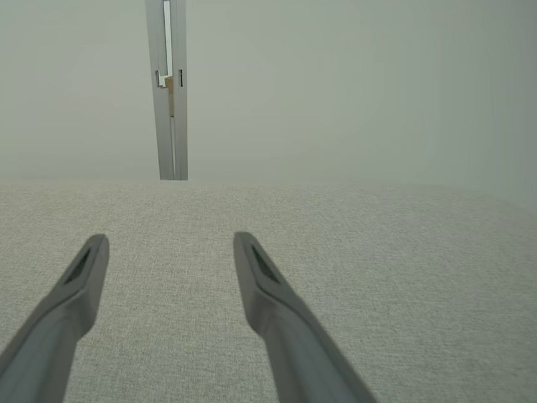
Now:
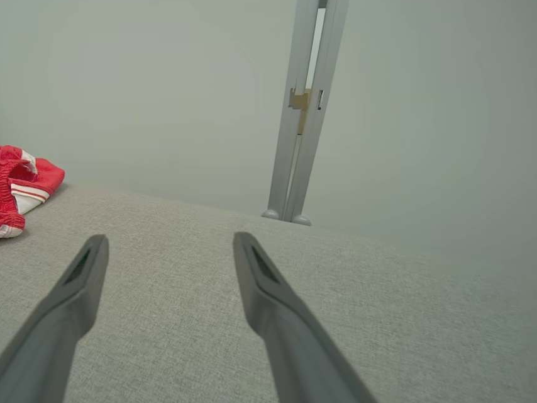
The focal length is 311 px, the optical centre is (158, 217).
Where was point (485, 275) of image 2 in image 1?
[292, 186]
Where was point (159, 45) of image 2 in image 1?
[32, 41]
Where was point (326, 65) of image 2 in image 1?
[178, 48]
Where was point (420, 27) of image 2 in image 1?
[241, 10]
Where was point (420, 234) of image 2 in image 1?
[276, 177]
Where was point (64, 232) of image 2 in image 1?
out of view
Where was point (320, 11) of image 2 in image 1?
[165, 3]
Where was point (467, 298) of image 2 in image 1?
[275, 202]
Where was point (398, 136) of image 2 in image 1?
[243, 100]
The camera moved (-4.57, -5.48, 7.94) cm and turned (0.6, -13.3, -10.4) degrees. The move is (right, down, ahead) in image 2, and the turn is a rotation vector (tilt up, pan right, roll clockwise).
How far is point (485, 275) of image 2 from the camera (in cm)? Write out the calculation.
Match in image 1: (292, 186)
Lens distortion: too large to triangulate
Estimated depth ~ 30.4 cm
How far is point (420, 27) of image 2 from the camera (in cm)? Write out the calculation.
Match in image 1: (241, 10)
Lens distortion: too large to triangulate
Estimated depth ~ 47.3 cm
